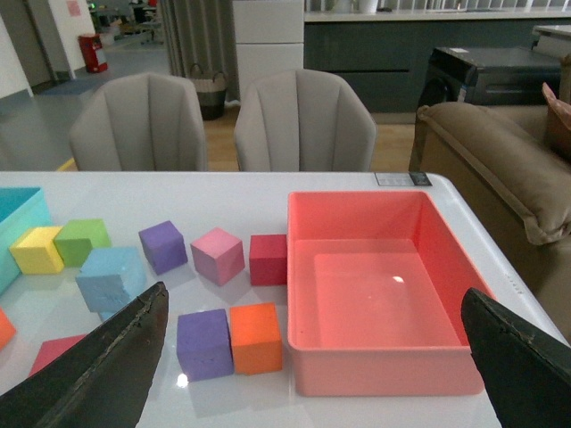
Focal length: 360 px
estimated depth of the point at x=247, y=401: 16.6 inches.
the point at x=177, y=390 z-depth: 17.1 inches.
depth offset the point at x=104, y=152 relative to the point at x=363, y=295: 25.8 inches.
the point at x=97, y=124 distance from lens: 46.2 inches.
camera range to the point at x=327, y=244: 26.3 inches.
